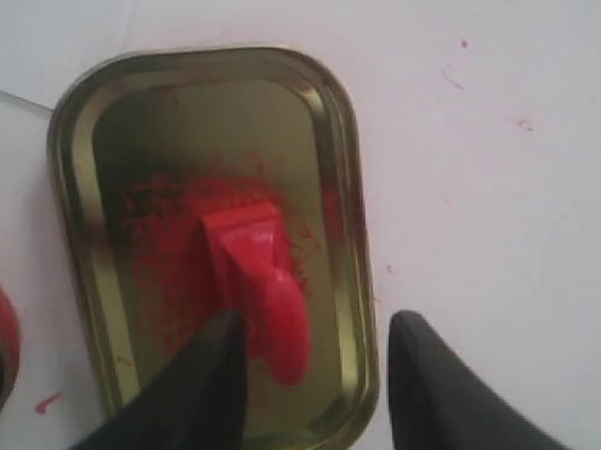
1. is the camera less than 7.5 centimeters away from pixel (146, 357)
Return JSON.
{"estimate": false}
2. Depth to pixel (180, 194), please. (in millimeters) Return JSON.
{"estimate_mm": 172}
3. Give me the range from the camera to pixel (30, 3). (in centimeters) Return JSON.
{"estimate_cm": 16.6}
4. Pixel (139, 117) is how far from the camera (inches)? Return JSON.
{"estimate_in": 6.6}
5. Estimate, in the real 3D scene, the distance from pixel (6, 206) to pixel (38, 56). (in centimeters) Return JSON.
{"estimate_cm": 4.3}
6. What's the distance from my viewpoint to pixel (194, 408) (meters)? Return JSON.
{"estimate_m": 0.088}
